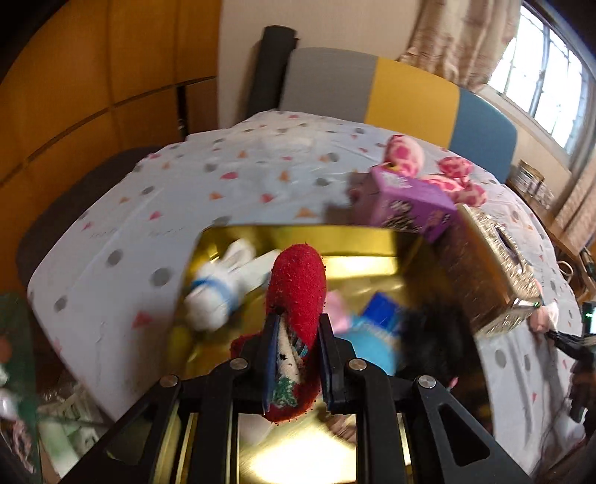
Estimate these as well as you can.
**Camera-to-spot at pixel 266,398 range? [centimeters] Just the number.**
6.5

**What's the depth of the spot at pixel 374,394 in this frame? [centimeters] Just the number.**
5.9

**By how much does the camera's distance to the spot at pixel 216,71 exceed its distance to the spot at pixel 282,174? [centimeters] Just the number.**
52.7

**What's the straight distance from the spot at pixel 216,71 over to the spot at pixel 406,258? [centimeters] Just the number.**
141.7

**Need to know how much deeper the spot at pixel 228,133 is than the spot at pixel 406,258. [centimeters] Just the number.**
28.1

